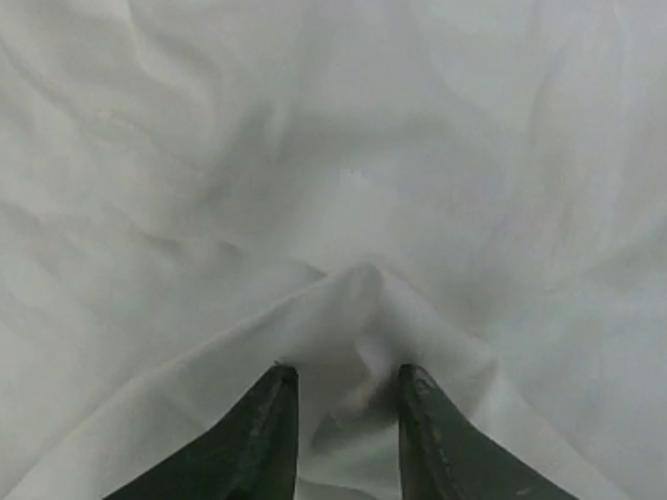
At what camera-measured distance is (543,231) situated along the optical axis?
14.6 cm

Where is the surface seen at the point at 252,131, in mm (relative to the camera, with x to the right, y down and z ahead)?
(-16, -23, 144)

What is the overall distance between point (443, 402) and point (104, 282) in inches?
2.92

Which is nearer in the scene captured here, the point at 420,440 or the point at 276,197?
the point at 420,440

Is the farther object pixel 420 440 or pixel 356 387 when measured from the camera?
pixel 356 387

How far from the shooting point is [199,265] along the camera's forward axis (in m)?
0.15

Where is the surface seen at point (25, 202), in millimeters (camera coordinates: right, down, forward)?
(-62, -9, 150)

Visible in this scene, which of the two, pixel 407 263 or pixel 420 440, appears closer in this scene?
pixel 420 440

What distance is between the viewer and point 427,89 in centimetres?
14.1

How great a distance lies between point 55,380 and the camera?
0.15 metres

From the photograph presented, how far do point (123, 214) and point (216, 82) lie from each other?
0.109 ft

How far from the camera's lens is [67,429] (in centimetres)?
15.0

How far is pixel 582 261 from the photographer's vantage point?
0.489 feet

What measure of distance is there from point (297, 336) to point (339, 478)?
0.03m

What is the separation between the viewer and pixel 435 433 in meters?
0.10

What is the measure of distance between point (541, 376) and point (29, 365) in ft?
0.35

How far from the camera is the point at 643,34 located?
0.481 feet

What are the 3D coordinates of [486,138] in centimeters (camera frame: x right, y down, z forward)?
(2.9, -2.1, 14.2)

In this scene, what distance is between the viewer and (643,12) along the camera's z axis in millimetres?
147

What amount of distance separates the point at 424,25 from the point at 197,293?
0.225 ft

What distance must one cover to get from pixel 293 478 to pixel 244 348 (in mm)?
27
